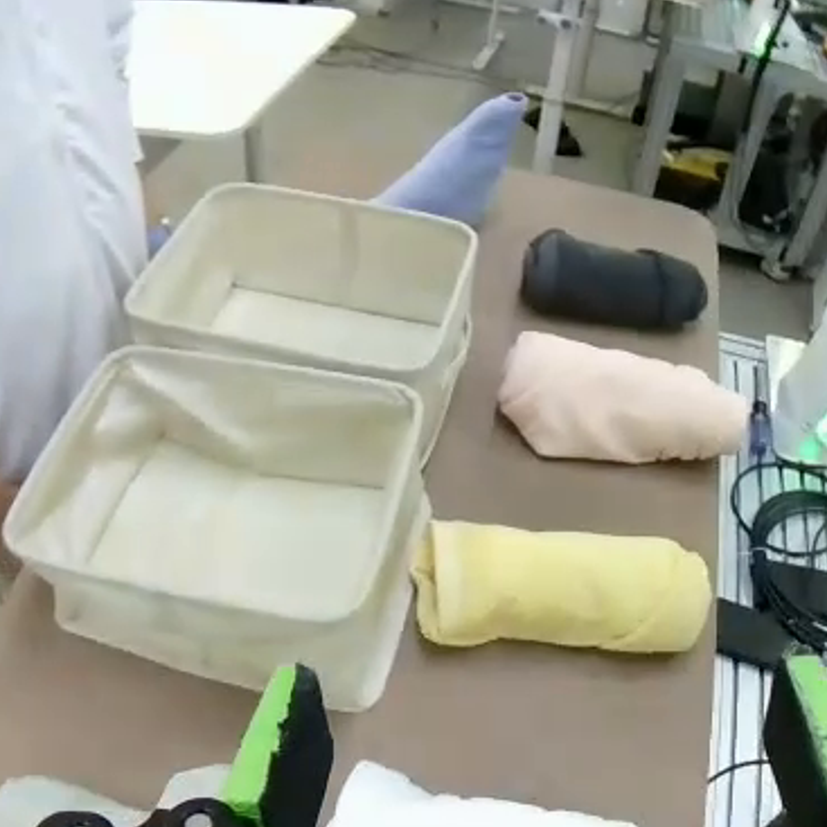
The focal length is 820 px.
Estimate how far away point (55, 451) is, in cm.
56.7
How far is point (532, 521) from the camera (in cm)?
72.5
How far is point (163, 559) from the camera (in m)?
0.635
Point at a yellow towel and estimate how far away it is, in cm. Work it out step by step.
Location: (632, 596)
Edges: (415, 583), (710, 593)
Span in pixels = sqrt((710 - 415)^2 + (593 - 583)^2) = 295 px
Actual span ≈ 23.4 cm
Distance from the camera = focal length * actual span / span in pixels = 820 * 23.4 / 295 = 65.0 cm
